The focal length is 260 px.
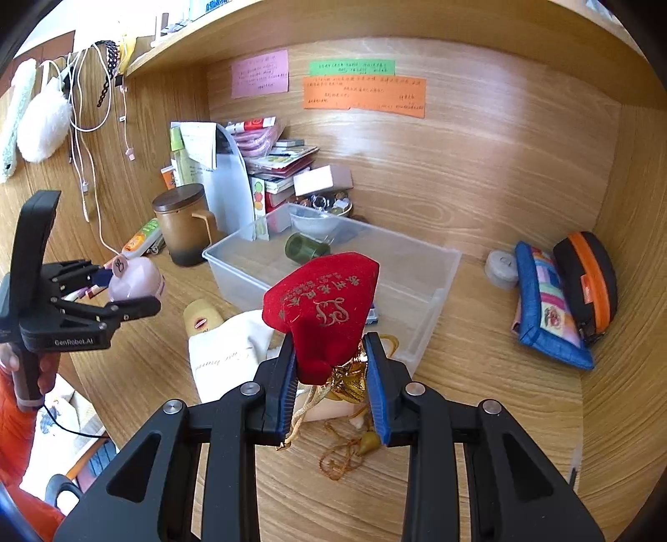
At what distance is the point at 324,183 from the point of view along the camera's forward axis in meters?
0.371

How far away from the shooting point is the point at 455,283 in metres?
0.342

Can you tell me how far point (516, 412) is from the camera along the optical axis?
0.184 metres

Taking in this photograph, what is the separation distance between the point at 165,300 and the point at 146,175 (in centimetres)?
28.2

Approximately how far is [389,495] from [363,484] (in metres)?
0.024

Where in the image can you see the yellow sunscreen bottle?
(202, 318)

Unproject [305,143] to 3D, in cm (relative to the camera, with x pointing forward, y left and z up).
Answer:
(42.2, 4.4, 24.3)

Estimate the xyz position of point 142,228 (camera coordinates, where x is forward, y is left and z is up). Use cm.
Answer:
(41.2, 37.7, 9.9)

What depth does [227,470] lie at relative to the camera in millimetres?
43

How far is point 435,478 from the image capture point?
0.041 metres

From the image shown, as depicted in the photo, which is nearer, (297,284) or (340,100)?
(297,284)

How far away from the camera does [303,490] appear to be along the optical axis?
0.150 metres

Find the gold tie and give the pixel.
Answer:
[350, 381]

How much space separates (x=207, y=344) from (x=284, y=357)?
0.473ft

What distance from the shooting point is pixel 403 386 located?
0.260ft

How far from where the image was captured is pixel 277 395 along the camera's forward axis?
7.3 centimetres

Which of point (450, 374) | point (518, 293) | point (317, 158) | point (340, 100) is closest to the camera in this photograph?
point (450, 374)

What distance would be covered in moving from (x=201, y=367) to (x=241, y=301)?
11.2cm

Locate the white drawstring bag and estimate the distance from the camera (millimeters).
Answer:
[226,354], 180 millimeters

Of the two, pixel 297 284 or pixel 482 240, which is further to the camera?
pixel 482 240
